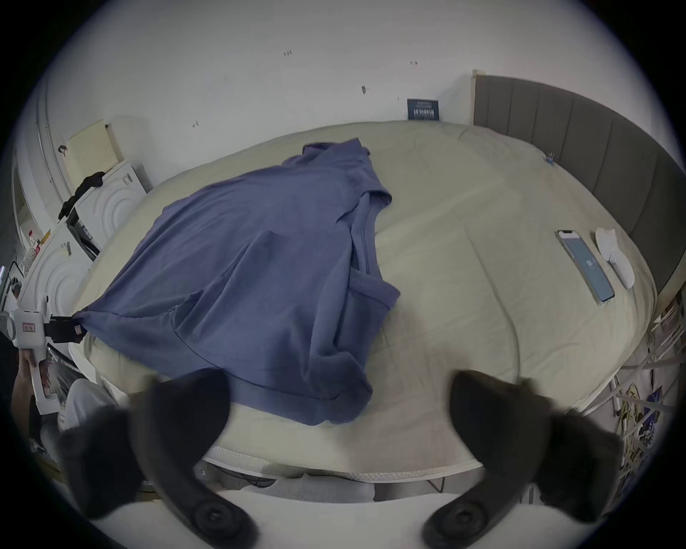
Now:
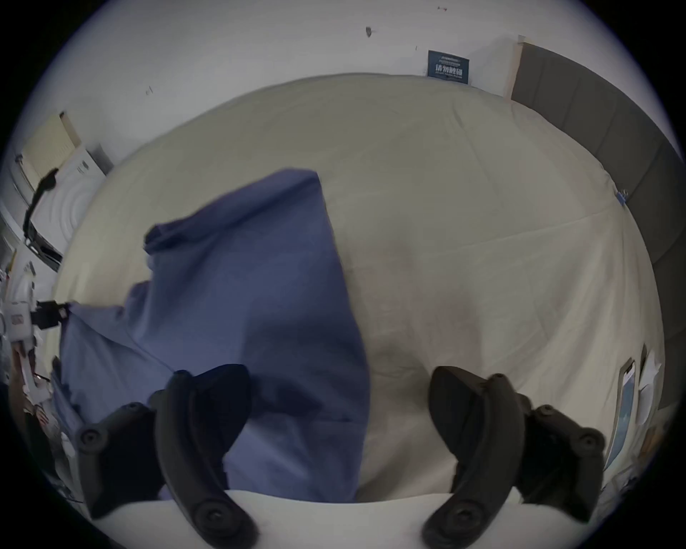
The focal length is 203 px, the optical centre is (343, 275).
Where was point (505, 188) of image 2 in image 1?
[432, 162]
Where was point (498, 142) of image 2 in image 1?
[438, 147]
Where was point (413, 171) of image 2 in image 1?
[384, 163]
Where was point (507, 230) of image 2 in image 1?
[428, 173]
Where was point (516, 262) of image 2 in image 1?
[432, 180]
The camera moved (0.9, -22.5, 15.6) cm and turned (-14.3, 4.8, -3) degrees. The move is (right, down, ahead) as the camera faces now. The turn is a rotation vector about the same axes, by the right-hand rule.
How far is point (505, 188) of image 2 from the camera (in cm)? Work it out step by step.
In image 1: (432, 162)
Lens distortion: too large to triangulate
Estimated depth ≈ 15.3 cm
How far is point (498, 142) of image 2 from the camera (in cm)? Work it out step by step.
In image 1: (438, 147)
Lens distortion: too large to triangulate
Estimated depth ≈ 19.7 cm
